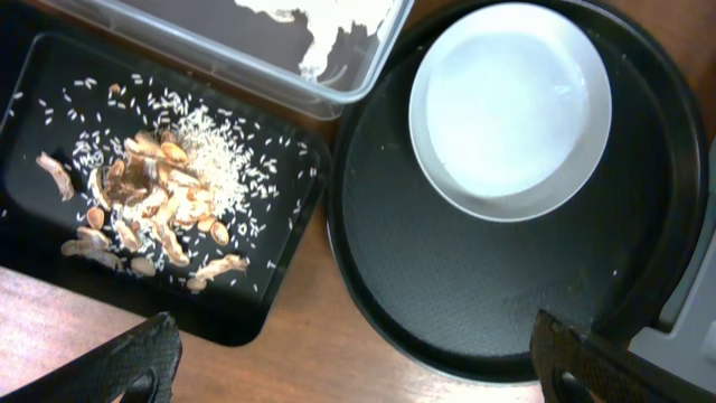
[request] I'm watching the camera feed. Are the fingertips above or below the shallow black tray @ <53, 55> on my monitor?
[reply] below
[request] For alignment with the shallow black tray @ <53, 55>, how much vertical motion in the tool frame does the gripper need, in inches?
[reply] 2.0 in up
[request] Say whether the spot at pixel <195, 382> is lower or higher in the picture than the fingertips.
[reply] lower
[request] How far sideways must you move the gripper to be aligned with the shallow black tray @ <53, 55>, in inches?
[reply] 9.7 in left
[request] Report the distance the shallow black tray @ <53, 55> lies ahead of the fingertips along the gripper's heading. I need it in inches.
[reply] 9.4 in
